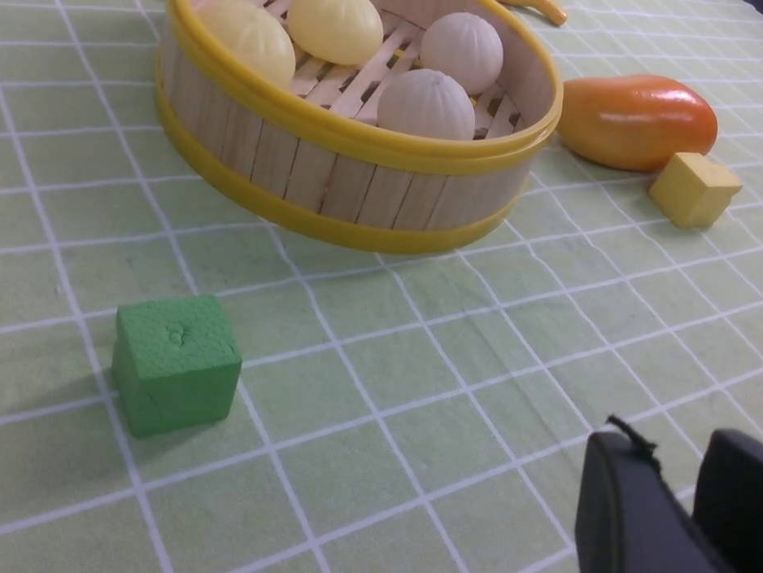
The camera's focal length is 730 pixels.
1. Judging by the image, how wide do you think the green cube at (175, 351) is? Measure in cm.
Roughly 4.6 cm.
